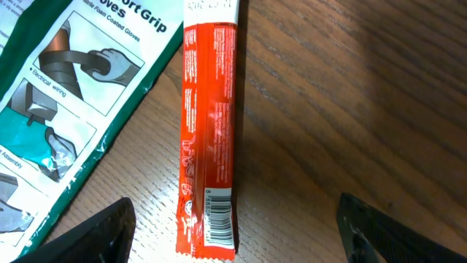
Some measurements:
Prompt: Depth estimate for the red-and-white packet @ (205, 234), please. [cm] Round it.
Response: roughly 12 cm

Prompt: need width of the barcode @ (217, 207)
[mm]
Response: roughly 13 mm

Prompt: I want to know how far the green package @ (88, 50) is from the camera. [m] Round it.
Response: roughly 0.13 m

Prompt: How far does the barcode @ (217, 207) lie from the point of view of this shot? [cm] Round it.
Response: roughly 12 cm

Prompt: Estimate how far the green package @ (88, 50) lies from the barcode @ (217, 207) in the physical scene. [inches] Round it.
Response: roughly 4 in

